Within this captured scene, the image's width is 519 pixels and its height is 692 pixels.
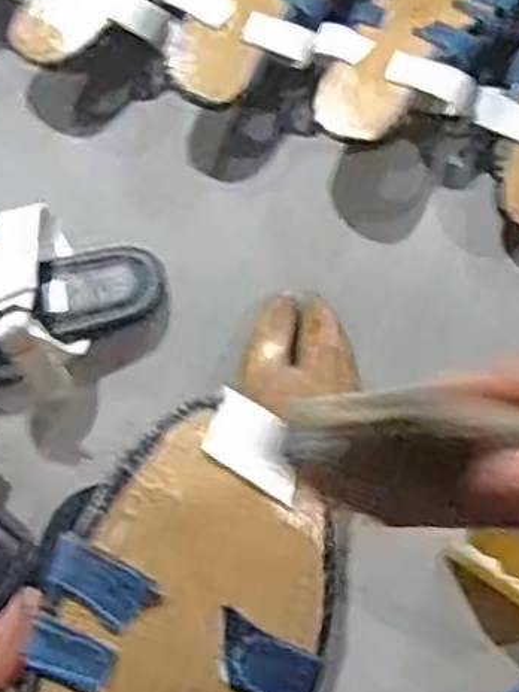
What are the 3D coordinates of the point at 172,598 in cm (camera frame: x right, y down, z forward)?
(-2.8, 8.1, 29.0)

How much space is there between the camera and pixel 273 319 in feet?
2.04

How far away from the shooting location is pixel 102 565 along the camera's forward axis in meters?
0.29

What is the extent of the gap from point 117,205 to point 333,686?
37.3cm

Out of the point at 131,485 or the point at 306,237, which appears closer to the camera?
the point at 131,485

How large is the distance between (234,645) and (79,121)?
481 millimetres

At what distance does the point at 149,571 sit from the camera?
0.954 ft

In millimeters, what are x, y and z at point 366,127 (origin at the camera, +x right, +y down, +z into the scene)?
(74, -152, 624)

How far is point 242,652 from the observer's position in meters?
0.29

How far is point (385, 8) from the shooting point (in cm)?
66.7

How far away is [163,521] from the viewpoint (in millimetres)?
300

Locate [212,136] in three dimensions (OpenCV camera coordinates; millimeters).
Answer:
(-35, -158, 674)

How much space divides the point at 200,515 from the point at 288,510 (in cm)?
3.3

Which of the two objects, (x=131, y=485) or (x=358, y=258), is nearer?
(x=131, y=485)

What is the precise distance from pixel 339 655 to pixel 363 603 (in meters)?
0.04

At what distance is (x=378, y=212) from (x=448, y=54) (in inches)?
4.79

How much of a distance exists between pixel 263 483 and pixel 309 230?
377 millimetres

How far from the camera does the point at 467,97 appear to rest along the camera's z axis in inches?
25.71

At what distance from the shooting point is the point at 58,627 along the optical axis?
0.906 ft

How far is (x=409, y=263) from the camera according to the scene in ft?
2.17
